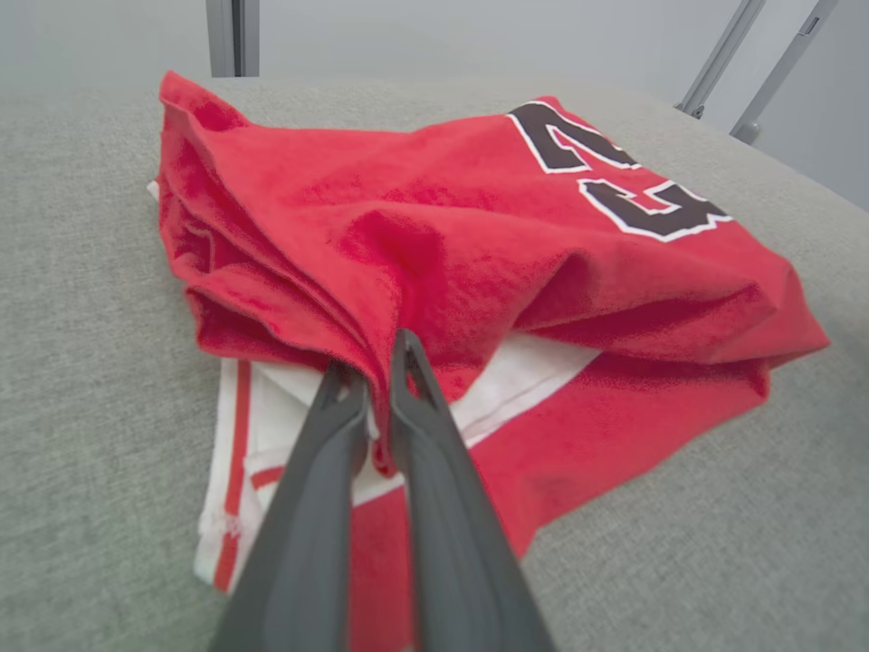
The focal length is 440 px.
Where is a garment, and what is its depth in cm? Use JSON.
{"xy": [472, 229], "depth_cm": 11.6}
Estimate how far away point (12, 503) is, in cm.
9.9
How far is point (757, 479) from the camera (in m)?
0.153
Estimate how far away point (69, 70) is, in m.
0.504
